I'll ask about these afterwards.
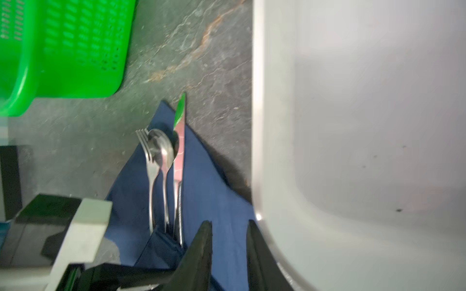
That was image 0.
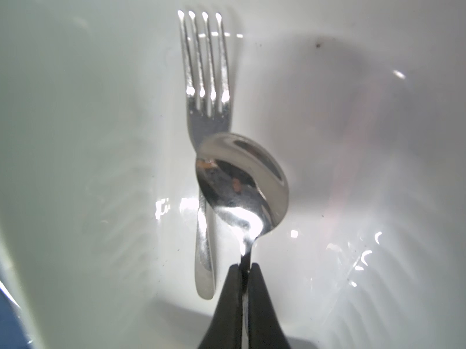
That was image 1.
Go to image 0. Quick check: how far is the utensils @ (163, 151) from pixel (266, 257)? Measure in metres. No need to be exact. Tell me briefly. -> Roughly 0.16 m.
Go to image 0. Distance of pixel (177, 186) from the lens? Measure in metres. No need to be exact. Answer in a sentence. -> The camera is 0.19 m from pixel (177, 186).
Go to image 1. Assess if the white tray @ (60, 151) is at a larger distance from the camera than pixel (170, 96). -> no
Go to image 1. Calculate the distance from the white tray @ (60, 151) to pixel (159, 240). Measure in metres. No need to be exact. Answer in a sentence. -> My estimate is 0.09 m.
